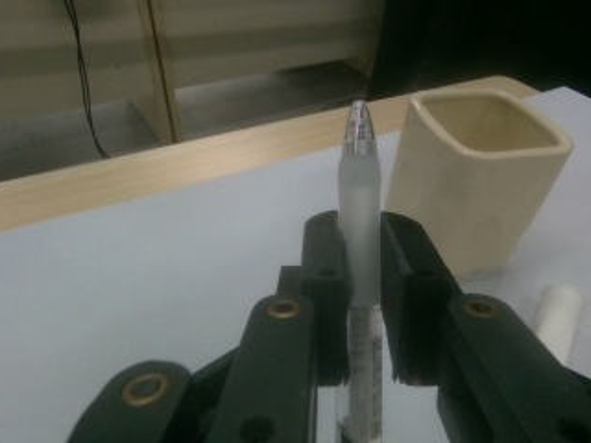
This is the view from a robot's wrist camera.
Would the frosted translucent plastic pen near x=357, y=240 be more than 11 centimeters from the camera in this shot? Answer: no
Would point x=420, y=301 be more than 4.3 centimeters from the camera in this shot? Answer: yes
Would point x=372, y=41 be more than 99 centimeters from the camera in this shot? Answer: yes
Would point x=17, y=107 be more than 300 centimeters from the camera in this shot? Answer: no
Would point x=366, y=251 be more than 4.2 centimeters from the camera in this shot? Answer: yes
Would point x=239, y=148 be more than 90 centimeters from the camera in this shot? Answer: no
